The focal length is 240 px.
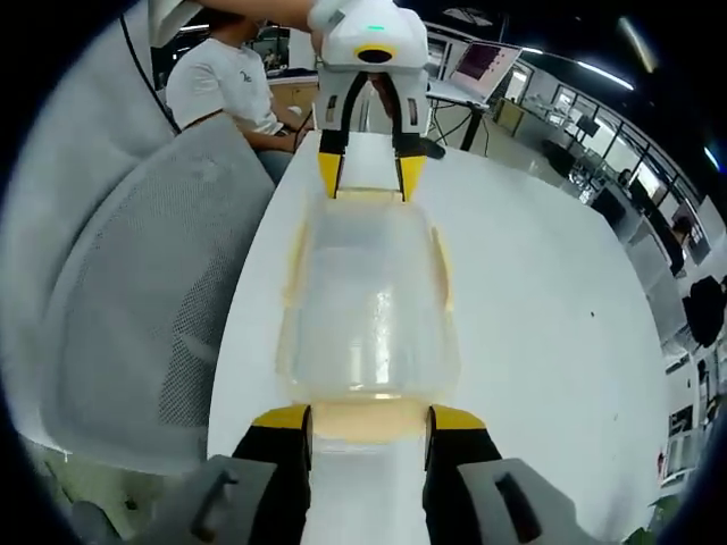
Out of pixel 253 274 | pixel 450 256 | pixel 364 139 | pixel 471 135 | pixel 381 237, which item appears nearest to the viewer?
pixel 381 237

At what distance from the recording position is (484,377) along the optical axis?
0.23 metres

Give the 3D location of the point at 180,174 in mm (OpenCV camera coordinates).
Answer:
(-219, -137, 195)

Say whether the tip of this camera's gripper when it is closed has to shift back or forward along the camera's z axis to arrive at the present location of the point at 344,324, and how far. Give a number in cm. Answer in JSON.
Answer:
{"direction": "forward", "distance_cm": 7.4}

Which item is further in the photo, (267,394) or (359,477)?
(267,394)

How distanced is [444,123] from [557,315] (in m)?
3.11

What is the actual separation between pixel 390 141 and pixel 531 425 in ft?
2.06

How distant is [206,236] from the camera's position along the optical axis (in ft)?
0.80

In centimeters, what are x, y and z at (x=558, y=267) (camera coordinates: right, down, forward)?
(36.9, -4.2, 34.6)

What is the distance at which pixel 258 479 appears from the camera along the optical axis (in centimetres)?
4.6

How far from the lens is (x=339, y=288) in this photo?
8.72 inches

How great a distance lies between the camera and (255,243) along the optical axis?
0.29m

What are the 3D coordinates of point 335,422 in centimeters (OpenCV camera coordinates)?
(-1.6, 7.4, 11.7)

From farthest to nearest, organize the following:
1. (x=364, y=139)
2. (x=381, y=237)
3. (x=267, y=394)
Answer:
(x=364, y=139), (x=381, y=237), (x=267, y=394)

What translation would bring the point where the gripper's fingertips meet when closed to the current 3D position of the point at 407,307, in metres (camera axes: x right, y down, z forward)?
(0.027, -0.039, 0.089)

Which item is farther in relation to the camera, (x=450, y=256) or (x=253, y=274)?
(x=450, y=256)

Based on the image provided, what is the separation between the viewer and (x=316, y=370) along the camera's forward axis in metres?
0.18

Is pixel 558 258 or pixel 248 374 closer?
pixel 248 374

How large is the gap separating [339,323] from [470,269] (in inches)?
8.17

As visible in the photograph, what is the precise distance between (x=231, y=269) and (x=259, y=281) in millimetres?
57

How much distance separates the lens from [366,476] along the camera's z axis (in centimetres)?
16.9

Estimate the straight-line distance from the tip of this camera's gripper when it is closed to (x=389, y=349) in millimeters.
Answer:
64

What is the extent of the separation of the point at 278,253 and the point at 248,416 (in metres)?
0.20

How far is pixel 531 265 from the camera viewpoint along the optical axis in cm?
33.5

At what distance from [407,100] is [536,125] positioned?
5.04 metres

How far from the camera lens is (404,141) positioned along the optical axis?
175mm

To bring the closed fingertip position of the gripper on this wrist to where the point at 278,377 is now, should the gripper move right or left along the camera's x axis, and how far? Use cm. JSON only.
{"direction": "left", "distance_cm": 9.5}
